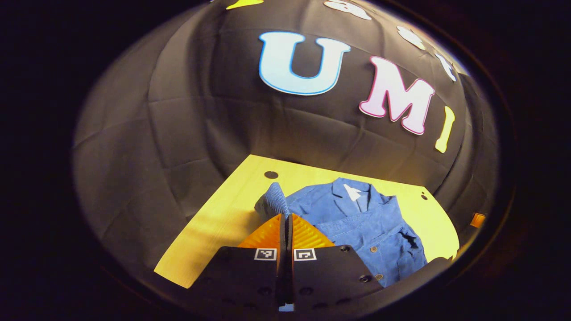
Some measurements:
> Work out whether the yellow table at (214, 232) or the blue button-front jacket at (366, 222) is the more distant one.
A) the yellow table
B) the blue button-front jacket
B
